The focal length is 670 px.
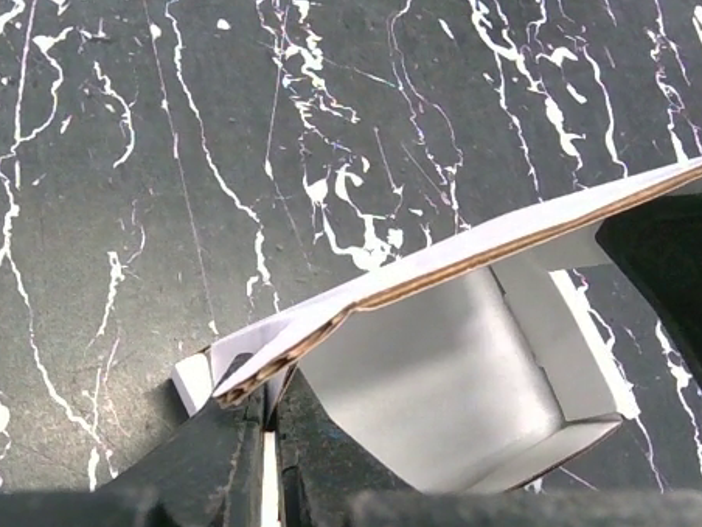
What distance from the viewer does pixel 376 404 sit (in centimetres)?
21.8

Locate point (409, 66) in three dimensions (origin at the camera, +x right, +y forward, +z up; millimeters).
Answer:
(23, 287, 82)

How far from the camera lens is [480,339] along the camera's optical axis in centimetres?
24.1

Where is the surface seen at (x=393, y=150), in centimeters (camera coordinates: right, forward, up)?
(1.6, 26.9, 4.4)

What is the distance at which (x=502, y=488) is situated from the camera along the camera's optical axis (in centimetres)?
21.9

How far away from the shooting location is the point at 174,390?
0.659 feet

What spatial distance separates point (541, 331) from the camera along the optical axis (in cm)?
24.6

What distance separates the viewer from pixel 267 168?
0.242 meters

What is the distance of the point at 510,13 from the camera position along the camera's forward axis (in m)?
0.324

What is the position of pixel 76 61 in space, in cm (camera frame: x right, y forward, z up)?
(-9.4, 22.5, 6.9)

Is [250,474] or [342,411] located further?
[342,411]

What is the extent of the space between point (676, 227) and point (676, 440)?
0.464ft

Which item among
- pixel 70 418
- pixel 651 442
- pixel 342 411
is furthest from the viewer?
pixel 651 442

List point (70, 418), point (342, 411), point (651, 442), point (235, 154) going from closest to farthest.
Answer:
point (70, 418)
point (342, 411)
point (235, 154)
point (651, 442)

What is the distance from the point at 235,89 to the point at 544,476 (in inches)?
7.08

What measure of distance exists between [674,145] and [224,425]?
304 millimetres

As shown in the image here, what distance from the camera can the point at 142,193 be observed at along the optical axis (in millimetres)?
219

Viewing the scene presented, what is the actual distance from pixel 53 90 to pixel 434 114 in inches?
5.83

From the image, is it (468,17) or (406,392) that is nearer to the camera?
(406,392)

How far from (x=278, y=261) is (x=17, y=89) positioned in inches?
4.06

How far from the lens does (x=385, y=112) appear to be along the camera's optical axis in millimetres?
273

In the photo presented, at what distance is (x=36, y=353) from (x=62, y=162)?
0.208 ft

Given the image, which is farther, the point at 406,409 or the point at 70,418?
the point at 406,409
